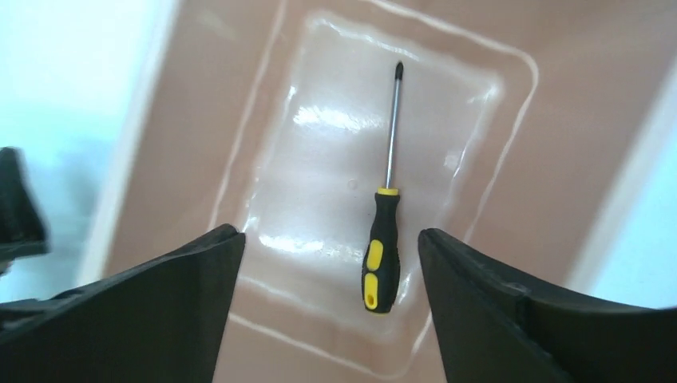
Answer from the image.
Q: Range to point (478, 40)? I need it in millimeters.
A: approx. 246 millimetres
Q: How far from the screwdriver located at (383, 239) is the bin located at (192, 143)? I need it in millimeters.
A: approx. 159 millimetres
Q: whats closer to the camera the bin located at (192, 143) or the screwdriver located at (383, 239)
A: the bin
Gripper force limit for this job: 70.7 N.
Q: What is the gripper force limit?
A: 70.7 N
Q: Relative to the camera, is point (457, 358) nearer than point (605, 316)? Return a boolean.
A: false
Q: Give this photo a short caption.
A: Gripper above a screwdriver in a bin
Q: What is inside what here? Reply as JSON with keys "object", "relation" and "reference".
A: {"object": "screwdriver", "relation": "in", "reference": "bin"}
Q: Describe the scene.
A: A screwdriver with a black and yellow handle lies in a brownish plastic bin with shiny surfaces. Two dark gripper fingers reach in from the lower left and right. The area outside the bin is pale blue and blurry.
